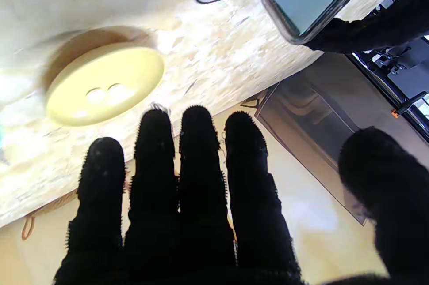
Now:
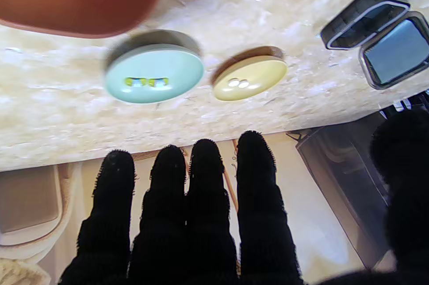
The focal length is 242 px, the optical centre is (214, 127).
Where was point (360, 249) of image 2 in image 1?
[348, 201]
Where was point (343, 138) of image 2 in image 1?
[304, 87]
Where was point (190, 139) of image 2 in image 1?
hidden
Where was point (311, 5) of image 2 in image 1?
out of view
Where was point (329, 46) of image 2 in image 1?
out of view
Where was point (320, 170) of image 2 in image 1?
[287, 131]
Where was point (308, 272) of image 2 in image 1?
[300, 252]
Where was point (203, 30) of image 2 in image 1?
out of view
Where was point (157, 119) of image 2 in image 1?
[35, 167]
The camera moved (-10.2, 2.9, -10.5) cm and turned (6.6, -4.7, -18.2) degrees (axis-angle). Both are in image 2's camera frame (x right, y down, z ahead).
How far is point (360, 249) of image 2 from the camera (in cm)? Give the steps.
Same point in image 1: (348, 201)
Lens distortion: small
With the camera's turn undone = (348, 201) rotated by (-6.6, 4.7, 18.2) degrees = (345, 283)
Parallax in y = 283 - 249 = 34 px
Pixels from centre = 283 - 127 = 156 px
Depth = (focal length × move down - pixels from centre × move ahead) / parallax = (242 × 2.9 - 156 × (-10.5)) / 34 = (701.8 - (-1638)) / 34 = 2339.8 / 34 = 68.8 cm
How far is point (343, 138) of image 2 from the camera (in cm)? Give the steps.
Same point in image 1: (304, 87)
Lens distortion: small
With the camera's turn undone = (304, 87) rotated by (-6.6, 4.7, 18.2) degrees = (330, 148)
Parallax in x = 330 - 343 = -13 px
Pixels from centre = 330 - 214 = 116 px
Depth = (focal length × move right - pixels from centre × move ahead) / parallax = (242 × (-10.2) - 116 × (-10.5)) / (-13) = (-2468.4 - (-1218)) / (-13) = -1250.4 / (-13) = 96.2 cm
